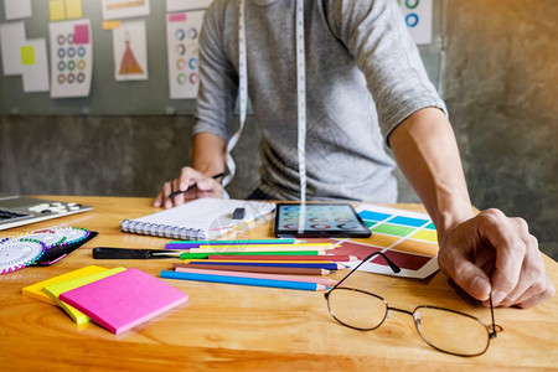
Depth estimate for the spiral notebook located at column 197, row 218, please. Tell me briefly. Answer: Roughly 64.8 centimeters.
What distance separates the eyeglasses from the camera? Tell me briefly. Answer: 39.5 centimeters or so.
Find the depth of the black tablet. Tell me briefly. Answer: The camera is 62.7 centimeters from the black tablet.
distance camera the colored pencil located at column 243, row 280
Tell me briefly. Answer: I'd say 44.9 centimeters.
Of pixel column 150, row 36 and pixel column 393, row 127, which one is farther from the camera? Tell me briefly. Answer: pixel column 150, row 36
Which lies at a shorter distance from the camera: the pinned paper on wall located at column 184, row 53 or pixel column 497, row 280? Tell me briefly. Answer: It's pixel column 497, row 280.
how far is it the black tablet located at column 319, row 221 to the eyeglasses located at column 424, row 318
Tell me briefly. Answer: They're about 25.0 centimeters apart.
